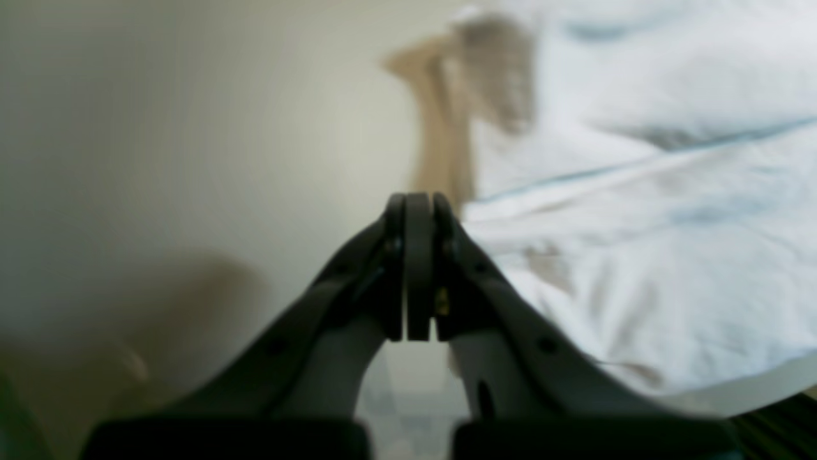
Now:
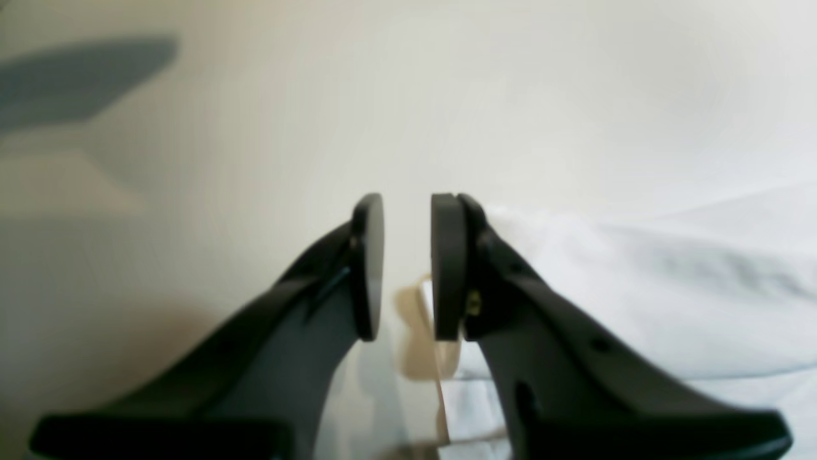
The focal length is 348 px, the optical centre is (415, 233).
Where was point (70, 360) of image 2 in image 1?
[43, 138]
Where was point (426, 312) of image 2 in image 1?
[452, 87]
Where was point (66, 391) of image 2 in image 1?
[43, 172]
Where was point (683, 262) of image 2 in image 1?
[763, 42]
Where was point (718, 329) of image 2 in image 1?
[784, 120]
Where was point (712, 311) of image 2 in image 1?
[783, 100]
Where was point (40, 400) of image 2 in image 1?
[16, 181]
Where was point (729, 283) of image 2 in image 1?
[809, 70]
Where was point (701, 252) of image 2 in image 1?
[787, 31]
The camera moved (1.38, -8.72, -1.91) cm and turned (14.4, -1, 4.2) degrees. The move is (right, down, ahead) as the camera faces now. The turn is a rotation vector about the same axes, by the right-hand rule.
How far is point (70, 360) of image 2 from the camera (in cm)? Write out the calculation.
Match in image 1: (43, 138)
Lens distortion: too large to triangulate
Depth: about 27.2 cm
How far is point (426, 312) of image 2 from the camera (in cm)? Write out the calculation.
Match in image 1: (452, 87)
Lens distortion: small
With the camera's turn undone = (452, 87) rotated by (-14.4, 1, -4.2) degrees = (448, 179)
Parallax in y = 179 - 312 = -133 px
Pixels from centre = 179 - 233 = -54 px
Depth = (focal length * move down - pixels from centre * move ahead) / parallax = (348 * (-8.72) - (-54) * (-1.91)) / (-133) = (-3034.56 - 103.14) / (-133) = -3137.7 / (-133) = 23.6 cm
